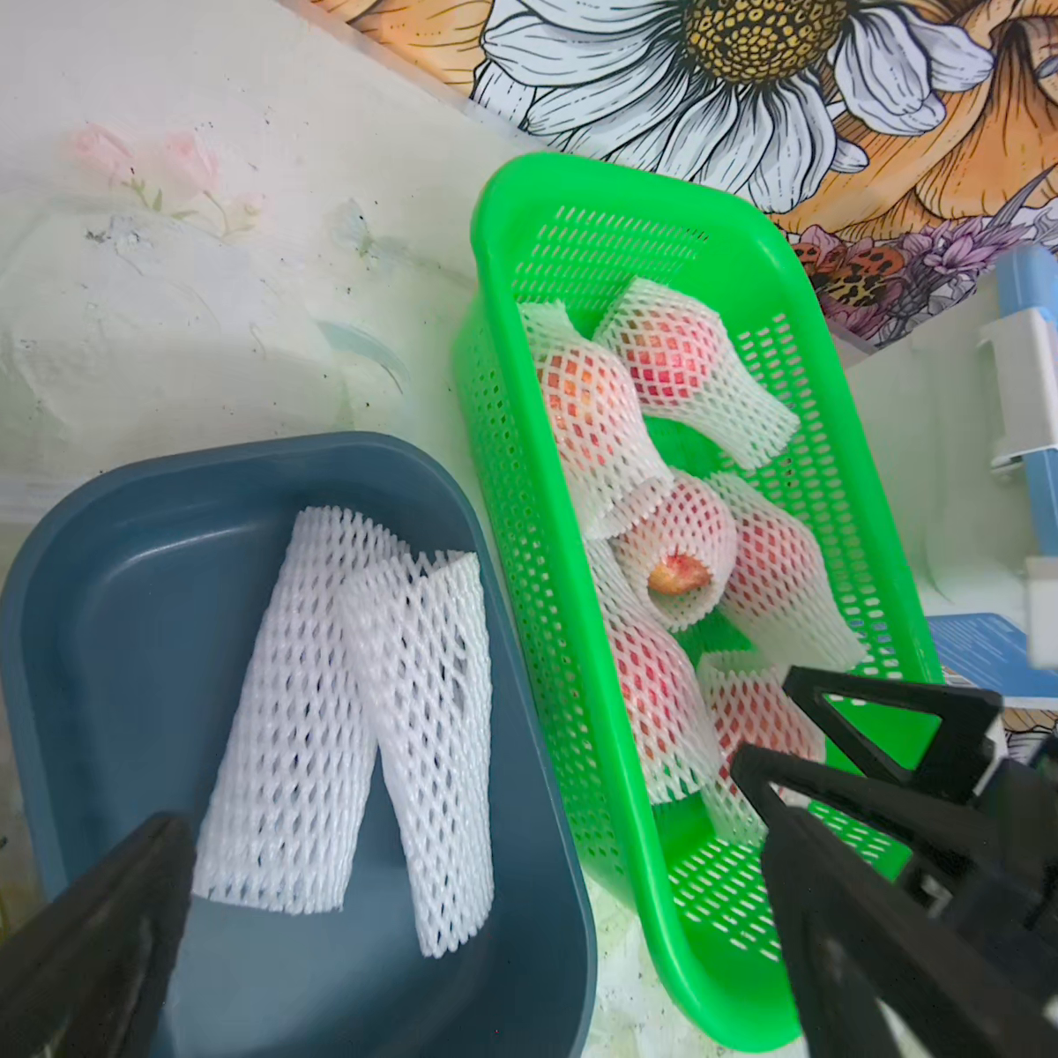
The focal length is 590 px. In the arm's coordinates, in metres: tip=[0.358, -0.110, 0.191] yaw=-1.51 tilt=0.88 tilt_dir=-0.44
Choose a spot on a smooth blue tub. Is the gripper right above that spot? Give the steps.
Smooth blue tub: at (143, 575)
Spot straight below the gripper: (280, 758)
Offset right in the picture ~ -0.054 m
Offset up in the picture ~ 0.065 m
Picture right, in the arm's axes = (cos(yaw), sin(yaw)) = (cos(-1.51), sin(-1.51)) = (0.061, -0.998)
Picture up, in the arm's axes = (-sin(yaw), cos(yaw)) = (0.998, 0.061)
Move = offset right * picture right + offset up * picture up = -0.054 * (0.061, -0.998) + 0.065 * (0.998, 0.061) = (0.062, 0.058) m
Target = tip + move = (0.358, -0.110) + (0.062, 0.058) = (0.420, -0.052) m
Distance to move = sqrt(0.062**2 + 0.058**2) = 0.085 m
Lined up (within 0.02 m)? 0.085 >= 0.02, so no
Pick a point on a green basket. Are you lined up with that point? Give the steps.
Green basket: at (577, 226)
Spot straight below the gripper: (280, 758)
Offset right in the picture ~ 0.125 m
Offset up in the picture ~ 0.247 m
Picture right, in the arm's axes = (cos(yaw), sin(yaw)) = (cos(-1.51), sin(-1.51)) = (0.061, -0.998)
Picture up, in the arm's axes = (-sin(yaw), cos(yaw)) = (0.998, 0.061)
Move = offset right * picture right + offset up * picture up = 0.125 * (0.061, -0.998) + 0.247 * (0.998, 0.061) = (0.254, -0.110) m
Target = tip + move = (0.358, -0.110) + (0.254, -0.110) = (0.612, -0.220) m
Distance to move = sqrt(0.254**2 + (-0.110)**2) = 0.277 m
Lined up (within 0.02 m)? 0.277 >= 0.02, so no
